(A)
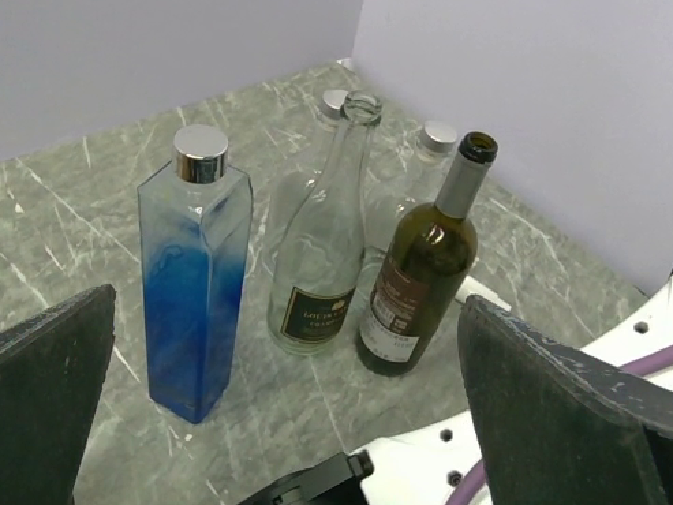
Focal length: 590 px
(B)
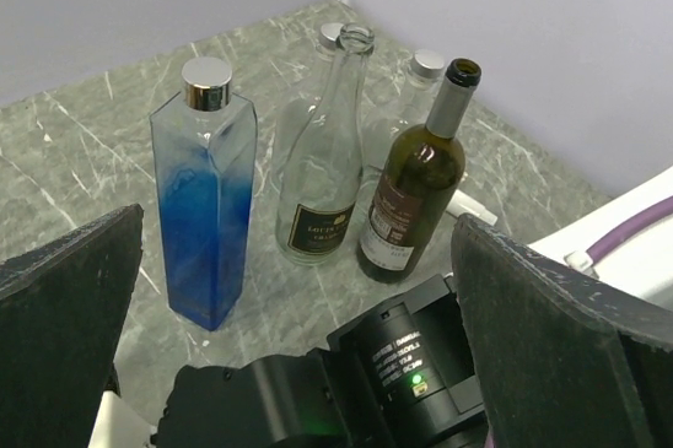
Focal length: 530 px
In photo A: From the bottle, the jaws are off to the right as seen in the photo.
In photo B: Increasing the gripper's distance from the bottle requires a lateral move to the right.
